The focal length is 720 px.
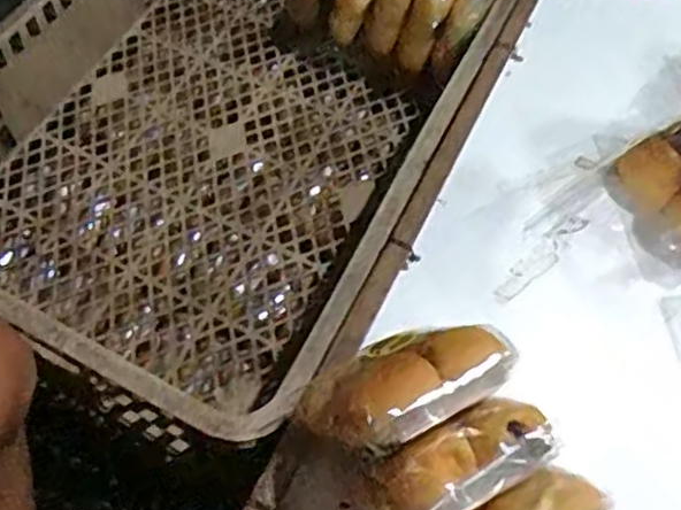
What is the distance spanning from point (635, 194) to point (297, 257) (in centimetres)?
29.3

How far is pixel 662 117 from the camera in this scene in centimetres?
64.6

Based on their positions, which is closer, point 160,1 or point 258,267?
point 258,267

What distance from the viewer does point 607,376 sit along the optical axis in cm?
52.3

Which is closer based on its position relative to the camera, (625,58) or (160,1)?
(625,58)

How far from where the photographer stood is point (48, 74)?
0.750 meters

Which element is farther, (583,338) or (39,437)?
(39,437)

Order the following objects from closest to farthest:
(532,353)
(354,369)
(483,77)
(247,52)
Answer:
(354,369) < (532,353) < (483,77) < (247,52)

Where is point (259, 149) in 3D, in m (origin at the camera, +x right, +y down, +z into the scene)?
(-0.088, -0.113, 0.758)

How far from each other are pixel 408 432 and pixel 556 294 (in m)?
0.214

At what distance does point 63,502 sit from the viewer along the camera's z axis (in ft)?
2.158

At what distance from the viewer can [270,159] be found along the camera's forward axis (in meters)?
0.755

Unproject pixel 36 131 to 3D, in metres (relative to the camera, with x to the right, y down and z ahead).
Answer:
(-0.329, -0.133, 0.731)

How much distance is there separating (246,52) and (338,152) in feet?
0.580

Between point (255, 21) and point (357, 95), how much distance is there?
16.3 cm

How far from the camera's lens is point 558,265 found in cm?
56.3

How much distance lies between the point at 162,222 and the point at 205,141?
0.358ft

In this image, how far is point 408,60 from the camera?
2.603ft

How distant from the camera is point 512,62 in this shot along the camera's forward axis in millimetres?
663

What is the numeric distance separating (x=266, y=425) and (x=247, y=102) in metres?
0.427

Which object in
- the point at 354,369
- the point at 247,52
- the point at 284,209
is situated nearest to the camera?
the point at 354,369

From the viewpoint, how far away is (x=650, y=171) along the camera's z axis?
22.80 inches

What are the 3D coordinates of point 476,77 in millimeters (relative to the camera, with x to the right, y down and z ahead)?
(117, -158, 646)
